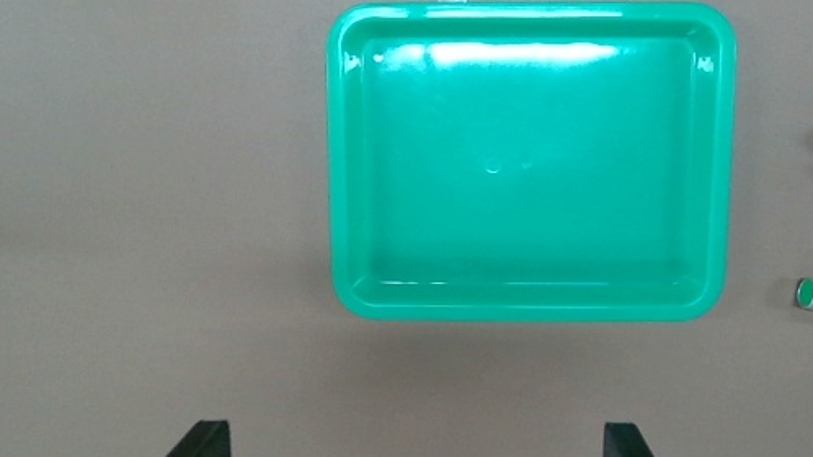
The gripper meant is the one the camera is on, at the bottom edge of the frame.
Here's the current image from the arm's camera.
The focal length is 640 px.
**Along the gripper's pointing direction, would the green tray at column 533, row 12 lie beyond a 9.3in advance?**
Yes.

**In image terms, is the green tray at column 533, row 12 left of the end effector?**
No.

